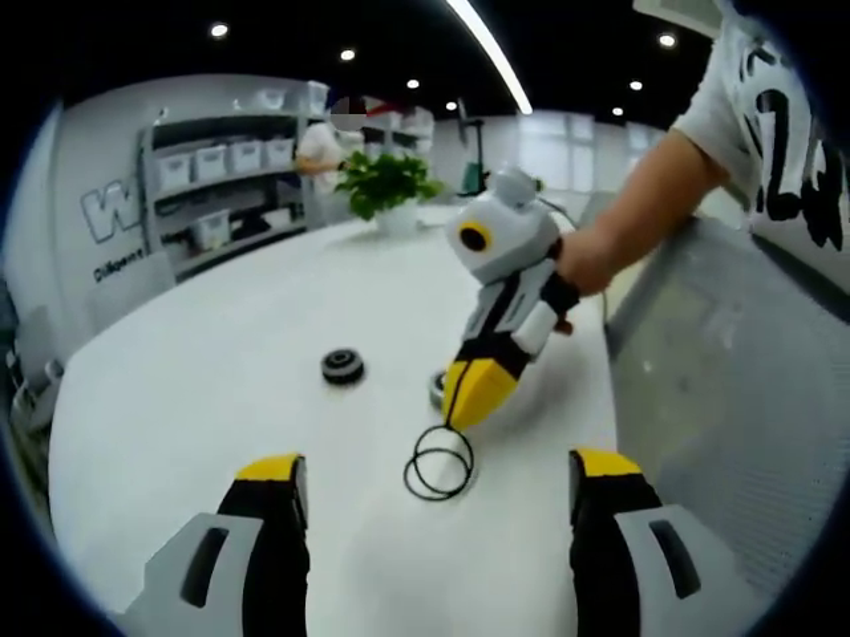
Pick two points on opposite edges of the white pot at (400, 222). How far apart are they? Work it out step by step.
Real size ≈ 13.4 cm
Edge pixels: (379, 230), (416, 215)
Apparent size = sqrt((416 - 379)^2 + (230 - 215)^2) = 40 px
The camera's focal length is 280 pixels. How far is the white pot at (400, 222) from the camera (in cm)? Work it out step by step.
Depth = focal length * real size / apparent size = 280 * 13.4 / 40 = 93.8 cm
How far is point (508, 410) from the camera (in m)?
0.221
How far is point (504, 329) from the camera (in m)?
0.179
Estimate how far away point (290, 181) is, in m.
2.422
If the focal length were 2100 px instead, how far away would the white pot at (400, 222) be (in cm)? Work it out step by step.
Depth = focal length * real size / apparent size = 2100 * 13.4 / 40 = 703.5 cm
